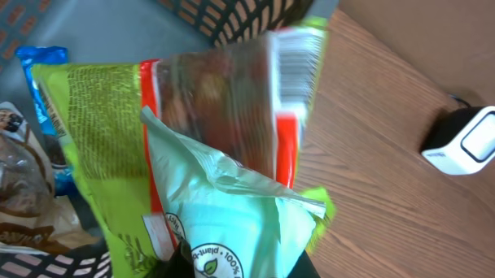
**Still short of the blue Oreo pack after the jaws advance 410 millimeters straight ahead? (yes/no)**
no

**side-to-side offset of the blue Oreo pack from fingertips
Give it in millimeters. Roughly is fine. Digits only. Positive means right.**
-250

